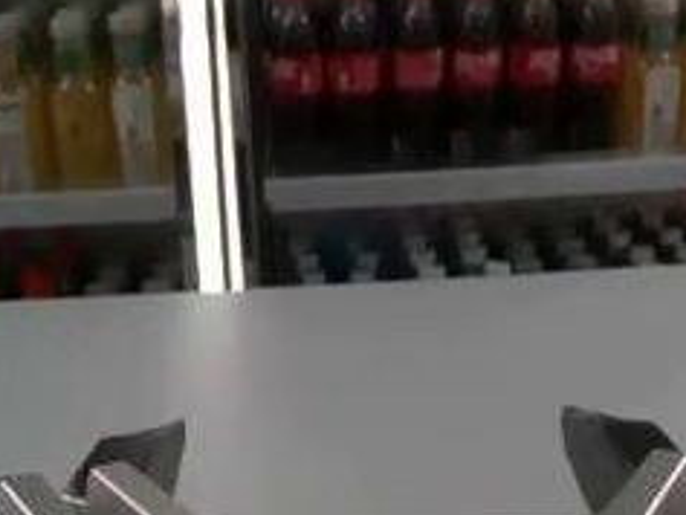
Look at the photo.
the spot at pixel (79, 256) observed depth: 128 centimetres
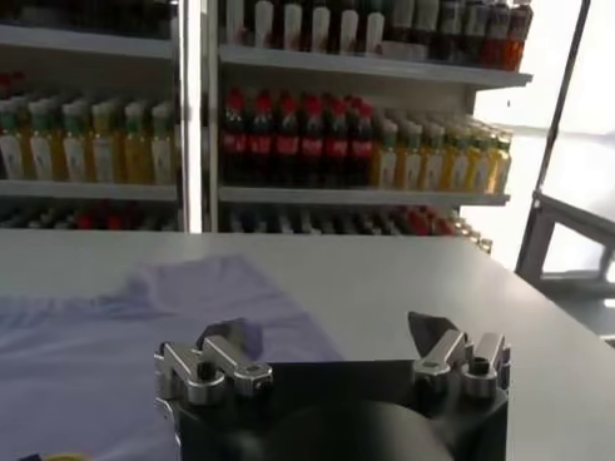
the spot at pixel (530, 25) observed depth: 114 centimetres
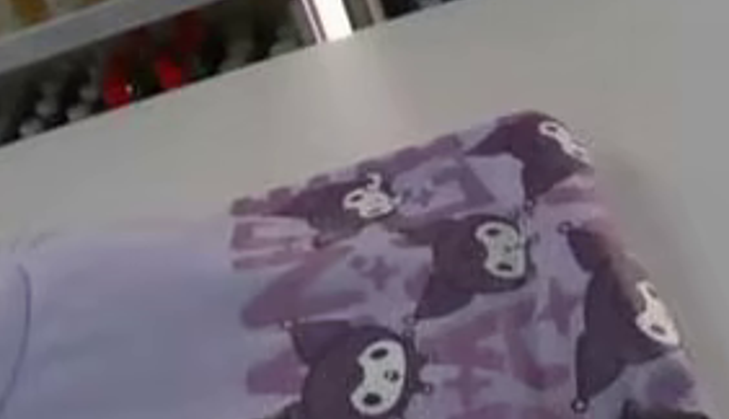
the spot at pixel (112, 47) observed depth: 127 centimetres
